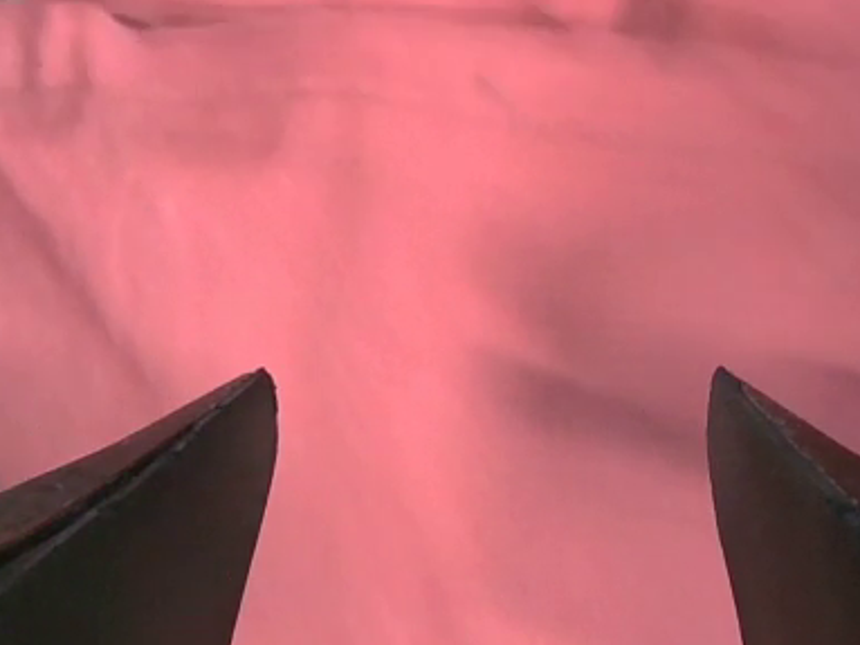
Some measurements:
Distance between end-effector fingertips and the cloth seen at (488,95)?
9.3 centimeters
